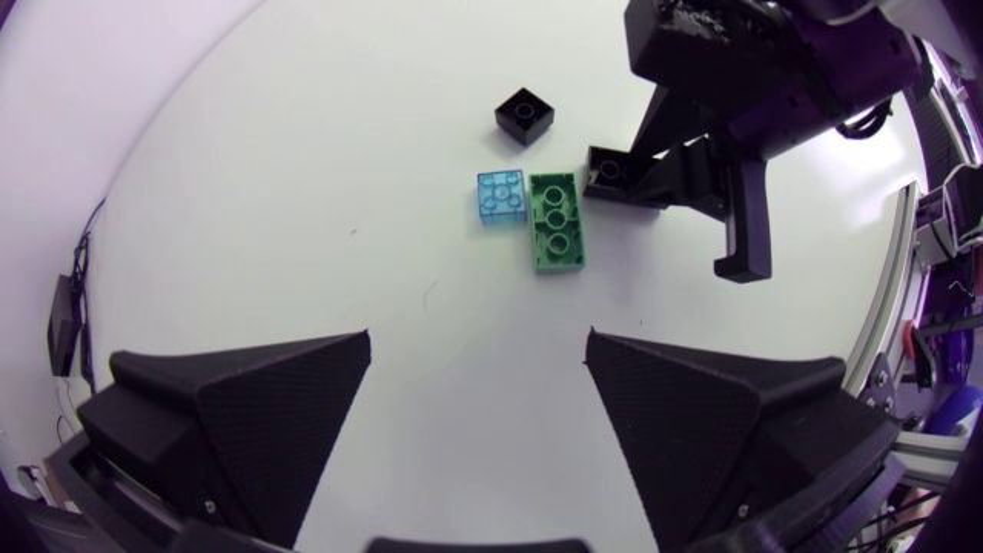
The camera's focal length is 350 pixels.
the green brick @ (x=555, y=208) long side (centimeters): 6.3
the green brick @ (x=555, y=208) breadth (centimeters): 3.2
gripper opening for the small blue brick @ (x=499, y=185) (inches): 1.2
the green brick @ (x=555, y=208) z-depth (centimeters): 22.0
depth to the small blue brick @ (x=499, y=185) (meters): 0.230
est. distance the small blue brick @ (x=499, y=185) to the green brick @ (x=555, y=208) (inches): 1.6
